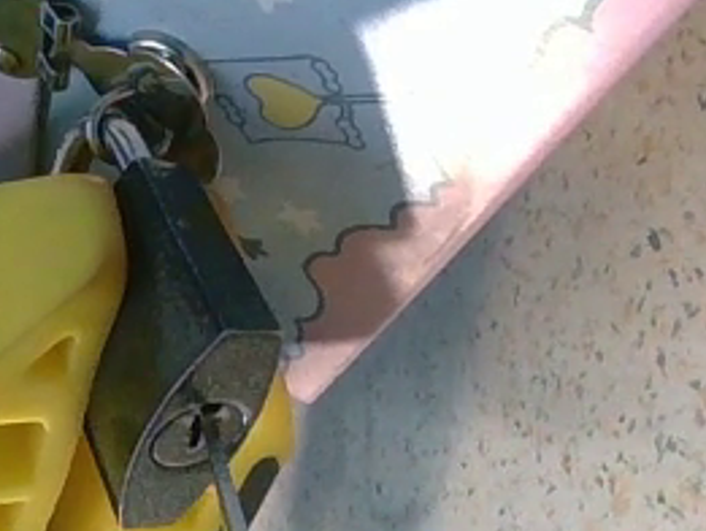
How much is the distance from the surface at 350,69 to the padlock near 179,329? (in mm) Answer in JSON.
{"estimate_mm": 33}
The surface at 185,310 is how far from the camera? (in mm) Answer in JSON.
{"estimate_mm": 106}
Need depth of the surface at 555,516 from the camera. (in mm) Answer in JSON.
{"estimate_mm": 224}
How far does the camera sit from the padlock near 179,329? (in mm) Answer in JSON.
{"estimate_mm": 106}
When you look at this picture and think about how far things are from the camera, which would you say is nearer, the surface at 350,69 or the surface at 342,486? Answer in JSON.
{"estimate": "surface at 350,69"}
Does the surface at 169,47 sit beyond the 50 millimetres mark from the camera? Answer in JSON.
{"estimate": true}
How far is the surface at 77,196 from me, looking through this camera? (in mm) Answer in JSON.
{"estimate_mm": 115}
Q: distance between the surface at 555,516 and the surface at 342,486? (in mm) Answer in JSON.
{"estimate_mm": 147}
